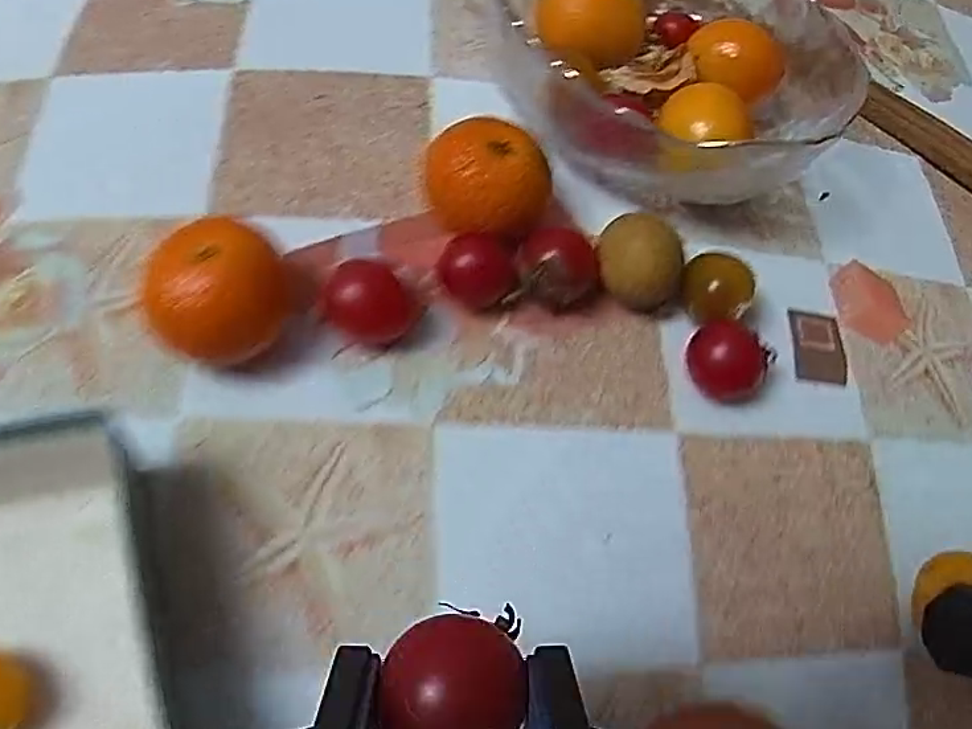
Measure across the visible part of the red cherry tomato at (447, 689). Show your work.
True size ≈ 2.0 cm
Endpoints: (378, 689), (528, 689)
Size in the image = 528 - 378 = 150 px
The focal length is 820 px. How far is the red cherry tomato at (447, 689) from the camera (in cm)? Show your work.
Distance = focal length · true size / size in the image = 820 · 2.0 / 150 = 10.9 cm
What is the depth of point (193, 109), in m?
0.24
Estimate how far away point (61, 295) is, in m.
0.21
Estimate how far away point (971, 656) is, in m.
0.14
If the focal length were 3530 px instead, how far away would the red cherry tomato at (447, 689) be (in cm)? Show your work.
Distance = focal length · true size / size in the image = 3530 · 2.0 / 150 = 47.1 cm
